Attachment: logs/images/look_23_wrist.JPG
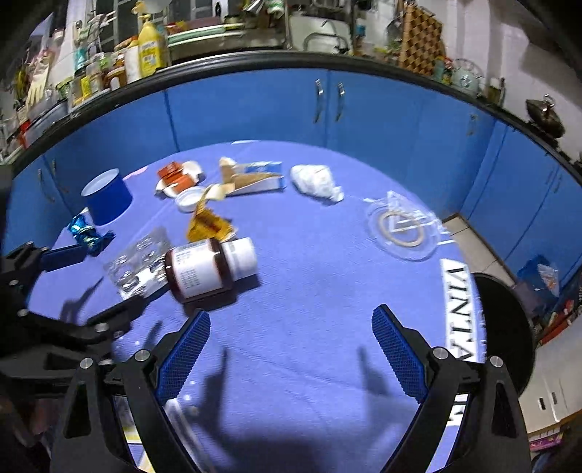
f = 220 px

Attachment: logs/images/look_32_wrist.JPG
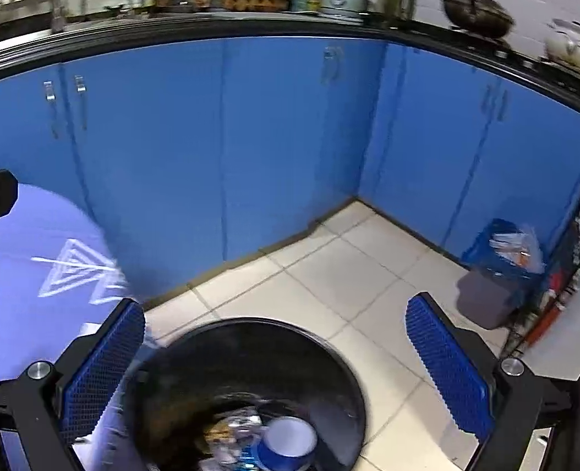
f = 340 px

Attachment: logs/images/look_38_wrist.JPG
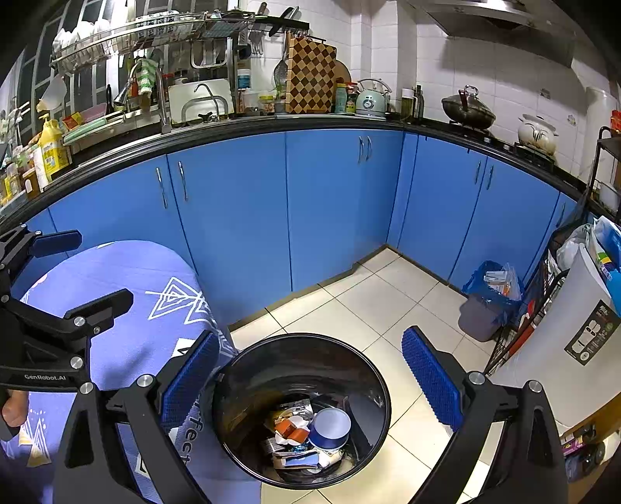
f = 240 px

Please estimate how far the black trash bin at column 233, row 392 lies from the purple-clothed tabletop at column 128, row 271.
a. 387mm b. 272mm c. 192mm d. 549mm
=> b
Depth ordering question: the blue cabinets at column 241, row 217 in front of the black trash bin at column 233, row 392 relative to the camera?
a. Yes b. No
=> b
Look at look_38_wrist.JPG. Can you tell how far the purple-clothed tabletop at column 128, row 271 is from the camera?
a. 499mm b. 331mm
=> b
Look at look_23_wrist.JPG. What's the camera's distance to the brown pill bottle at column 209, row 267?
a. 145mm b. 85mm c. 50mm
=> a
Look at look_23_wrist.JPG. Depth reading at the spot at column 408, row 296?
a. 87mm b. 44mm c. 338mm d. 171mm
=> d
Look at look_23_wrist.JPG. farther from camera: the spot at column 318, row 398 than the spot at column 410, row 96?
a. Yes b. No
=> b
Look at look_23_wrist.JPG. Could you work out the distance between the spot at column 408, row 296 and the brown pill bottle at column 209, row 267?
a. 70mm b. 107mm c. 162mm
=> c
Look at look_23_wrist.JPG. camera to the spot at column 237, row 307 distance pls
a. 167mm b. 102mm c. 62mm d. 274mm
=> a
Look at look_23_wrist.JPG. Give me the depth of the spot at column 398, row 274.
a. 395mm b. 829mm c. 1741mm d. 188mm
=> d
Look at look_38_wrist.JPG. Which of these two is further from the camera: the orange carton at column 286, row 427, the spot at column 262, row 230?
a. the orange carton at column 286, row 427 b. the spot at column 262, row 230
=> b
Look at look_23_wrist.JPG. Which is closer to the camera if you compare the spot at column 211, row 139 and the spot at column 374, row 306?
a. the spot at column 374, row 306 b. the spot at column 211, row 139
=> a
